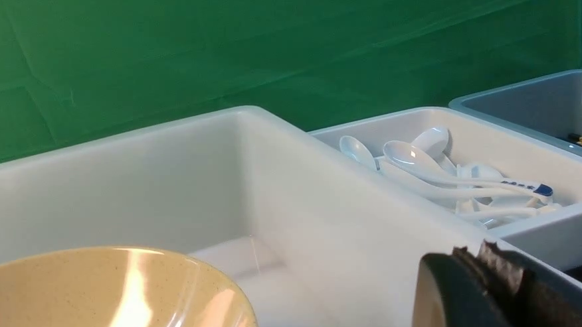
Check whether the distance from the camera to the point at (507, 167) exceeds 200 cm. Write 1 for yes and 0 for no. 0
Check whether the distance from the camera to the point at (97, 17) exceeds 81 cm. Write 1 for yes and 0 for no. 0
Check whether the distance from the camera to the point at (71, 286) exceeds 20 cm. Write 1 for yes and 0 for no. 1
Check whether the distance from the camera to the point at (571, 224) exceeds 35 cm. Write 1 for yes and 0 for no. 1
